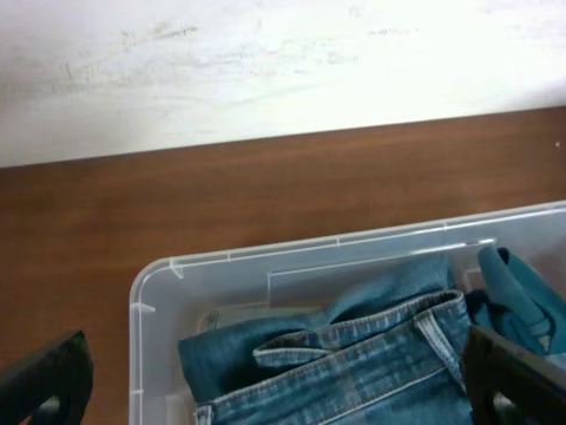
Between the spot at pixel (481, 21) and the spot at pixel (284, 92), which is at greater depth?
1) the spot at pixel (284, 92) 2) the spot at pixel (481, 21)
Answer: 1
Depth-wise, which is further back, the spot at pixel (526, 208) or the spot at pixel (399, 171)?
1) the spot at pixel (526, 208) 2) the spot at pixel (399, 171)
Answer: 2
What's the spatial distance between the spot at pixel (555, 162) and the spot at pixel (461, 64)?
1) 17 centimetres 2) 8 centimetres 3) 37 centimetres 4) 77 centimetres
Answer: 1
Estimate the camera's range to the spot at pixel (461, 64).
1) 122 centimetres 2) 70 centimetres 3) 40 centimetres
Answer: 3
